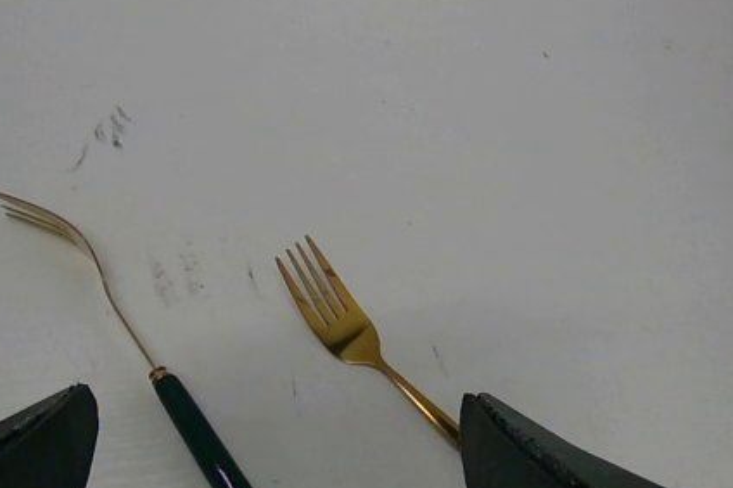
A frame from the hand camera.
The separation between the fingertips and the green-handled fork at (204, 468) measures 111 mm.
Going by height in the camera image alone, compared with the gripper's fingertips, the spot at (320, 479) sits lower.
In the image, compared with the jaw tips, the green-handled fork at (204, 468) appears lower.
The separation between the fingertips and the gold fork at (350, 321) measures 141 mm.
